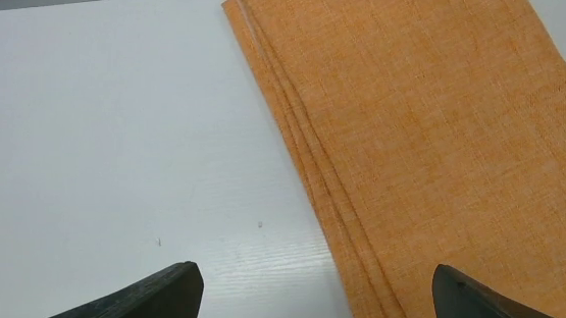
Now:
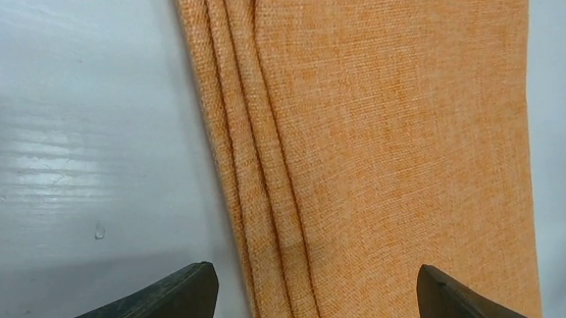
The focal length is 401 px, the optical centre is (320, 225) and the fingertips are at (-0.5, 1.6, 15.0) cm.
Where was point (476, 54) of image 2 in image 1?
[488, 68]
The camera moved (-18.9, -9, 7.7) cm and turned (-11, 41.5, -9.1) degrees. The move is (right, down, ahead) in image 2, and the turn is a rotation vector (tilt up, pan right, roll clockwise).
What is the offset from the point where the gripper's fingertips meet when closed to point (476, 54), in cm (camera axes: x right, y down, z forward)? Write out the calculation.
In image 1: (488, 68)
Lens distortion: small
With the camera's turn undone = (488, 68) rotated by (11, -41.5, 9.1) degrees = (217, -14)
Parallax in x = 217 − 476 = -259 px
Pixels from centre = 217 − 320 = -103 px
Depth = (focal length × move right − pixels from centre × move ahead) ÷ parallax = (401 × (-18.9) − (-103) × 7.7) ÷ (-259) = (-7578.9 − (-793.1)) ÷ (-259) = -6785.8 ÷ (-259) = 26.2 cm
Right of the camera ≈ 10.4 cm
Down from the camera ≈ -11.4 cm
From the fingertips = (right, down, depth) − fingertips = (10.4, -11.4, 26.2) − (-0.5, 1.6, 15.0) = (10.9, -13.0, 11.2) cm
If I closed now, would that point be between the fingertips? no
